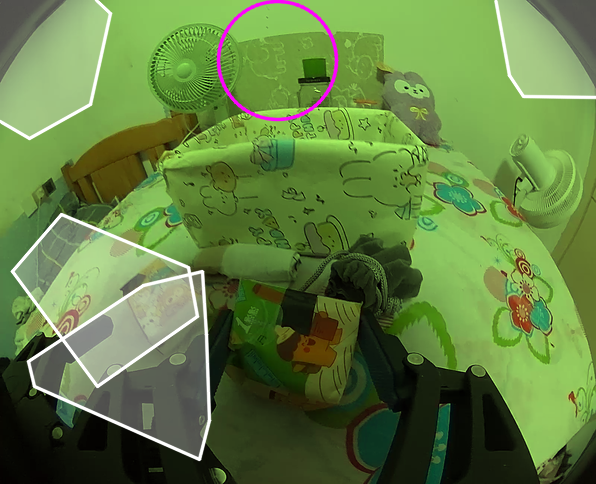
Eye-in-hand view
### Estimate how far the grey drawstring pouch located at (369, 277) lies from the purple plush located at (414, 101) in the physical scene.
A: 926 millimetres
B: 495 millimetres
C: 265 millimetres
B: 495 millimetres

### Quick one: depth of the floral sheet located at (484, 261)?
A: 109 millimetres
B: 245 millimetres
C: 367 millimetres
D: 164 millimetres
D: 164 millimetres

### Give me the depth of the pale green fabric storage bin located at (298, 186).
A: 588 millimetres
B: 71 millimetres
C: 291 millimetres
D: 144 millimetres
D: 144 millimetres

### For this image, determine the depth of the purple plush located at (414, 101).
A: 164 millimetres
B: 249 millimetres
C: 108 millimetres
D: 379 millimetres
D: 379 millimetres

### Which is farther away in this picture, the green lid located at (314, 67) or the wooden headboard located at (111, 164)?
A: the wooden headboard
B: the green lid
A: the wooden headboard

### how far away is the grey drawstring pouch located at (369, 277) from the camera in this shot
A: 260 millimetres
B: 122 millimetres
B: 122 millimetres

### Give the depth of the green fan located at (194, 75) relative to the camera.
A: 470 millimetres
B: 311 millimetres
B: 311 millimetres

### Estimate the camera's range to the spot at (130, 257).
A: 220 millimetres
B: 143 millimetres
A: 220 millimetres

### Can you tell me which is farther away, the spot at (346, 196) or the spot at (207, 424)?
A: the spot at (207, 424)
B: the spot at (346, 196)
B: the spot at (346, 196)

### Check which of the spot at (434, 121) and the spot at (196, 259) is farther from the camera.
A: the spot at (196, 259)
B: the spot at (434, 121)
B: the spot at (434, 121)

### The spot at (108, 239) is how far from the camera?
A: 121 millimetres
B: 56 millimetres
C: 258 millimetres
C: 258 millimetres

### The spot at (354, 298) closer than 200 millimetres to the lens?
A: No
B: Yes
B: Yes

